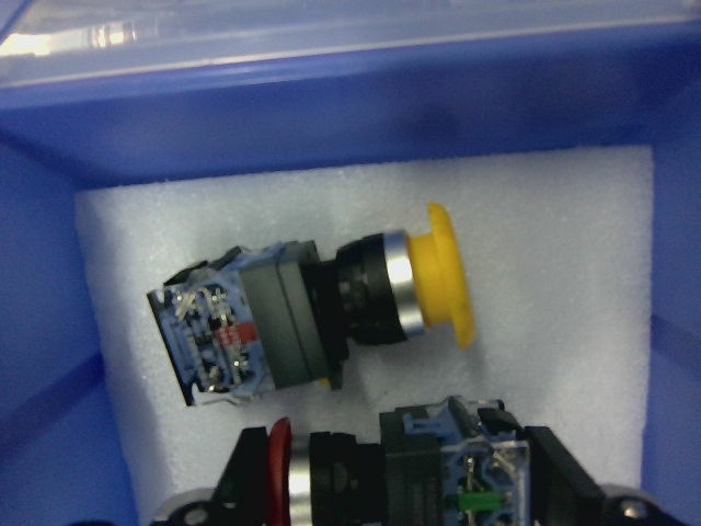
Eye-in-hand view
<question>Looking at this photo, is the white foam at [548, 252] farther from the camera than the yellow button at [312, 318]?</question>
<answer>Yes.</answer>
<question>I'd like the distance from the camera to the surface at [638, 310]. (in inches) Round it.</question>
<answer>The surface at [638, 310] sits about 6 inches away.</answer>
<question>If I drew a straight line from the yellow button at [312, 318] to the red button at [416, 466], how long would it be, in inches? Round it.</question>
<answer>Roughly 2 inches.</answer>
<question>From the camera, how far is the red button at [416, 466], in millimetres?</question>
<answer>About 125 millimetres from the camera.</answer>
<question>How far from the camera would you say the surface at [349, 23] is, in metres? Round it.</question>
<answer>Depth: 0.11 metres.</answer>
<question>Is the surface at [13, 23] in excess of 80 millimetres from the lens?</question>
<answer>Yes.</answer>
